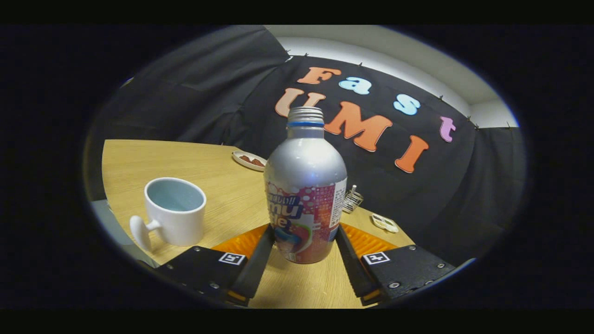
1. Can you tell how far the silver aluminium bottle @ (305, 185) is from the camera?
9.8 centimetres
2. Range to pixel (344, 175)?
11.2 centimetres
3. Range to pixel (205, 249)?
7.1 centimetres
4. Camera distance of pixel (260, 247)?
9.6 centimetres
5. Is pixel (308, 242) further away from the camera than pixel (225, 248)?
yes
